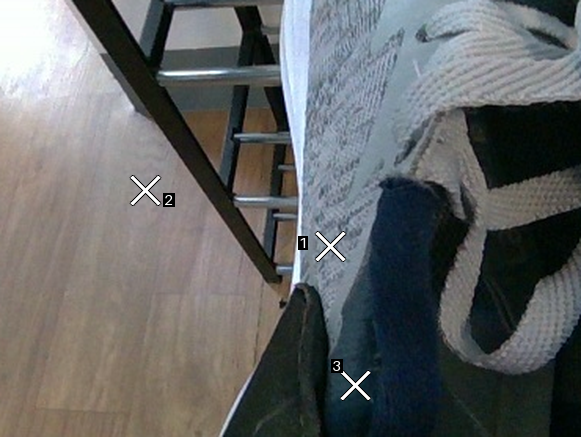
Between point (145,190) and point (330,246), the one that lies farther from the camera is point (145,190).
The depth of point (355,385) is 7 centimeters.
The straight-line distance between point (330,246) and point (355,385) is 3 centimeters.
